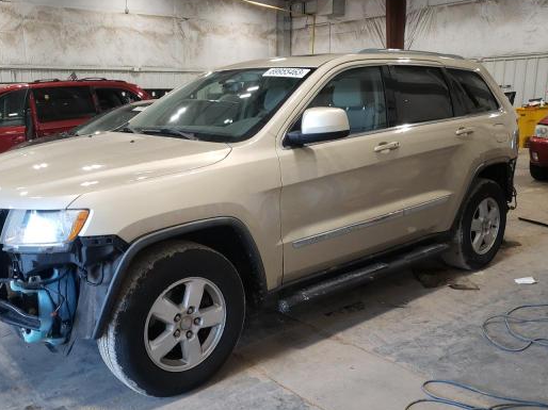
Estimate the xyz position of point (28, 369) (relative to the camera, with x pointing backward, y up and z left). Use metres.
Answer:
(-2.94, -0.93, 1.38)

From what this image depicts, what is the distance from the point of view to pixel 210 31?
56.1 ft

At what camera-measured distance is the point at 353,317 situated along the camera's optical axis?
3655mm

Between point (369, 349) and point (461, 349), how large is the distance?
0.55m

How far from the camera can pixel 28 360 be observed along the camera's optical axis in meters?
3.03

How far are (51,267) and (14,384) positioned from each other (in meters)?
0.93

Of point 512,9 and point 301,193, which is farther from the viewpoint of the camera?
point 512,9

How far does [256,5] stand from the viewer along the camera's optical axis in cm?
1857

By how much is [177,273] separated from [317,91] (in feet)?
4.52

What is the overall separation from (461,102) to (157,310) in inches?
116

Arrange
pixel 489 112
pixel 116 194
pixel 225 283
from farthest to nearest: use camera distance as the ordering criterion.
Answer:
pixel 489 112
pixel 225 283
pixel 116 194

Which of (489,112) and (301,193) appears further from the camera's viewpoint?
(489,112)

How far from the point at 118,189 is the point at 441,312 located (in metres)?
2.50

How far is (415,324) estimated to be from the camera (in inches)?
141

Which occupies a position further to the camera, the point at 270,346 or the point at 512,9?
the point at 512,9

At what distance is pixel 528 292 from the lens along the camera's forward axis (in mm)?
4158

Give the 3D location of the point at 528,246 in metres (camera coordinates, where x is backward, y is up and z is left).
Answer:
(-5.31, -0.40, -2.47)

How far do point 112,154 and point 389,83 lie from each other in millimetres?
1939

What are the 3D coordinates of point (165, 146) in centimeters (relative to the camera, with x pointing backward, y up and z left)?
(-285, 31, 58)

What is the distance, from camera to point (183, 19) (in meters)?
16.3

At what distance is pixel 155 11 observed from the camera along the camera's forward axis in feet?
50.7

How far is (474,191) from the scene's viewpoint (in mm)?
4286

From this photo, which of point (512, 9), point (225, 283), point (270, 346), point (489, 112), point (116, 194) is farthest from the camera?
point (512, 9)
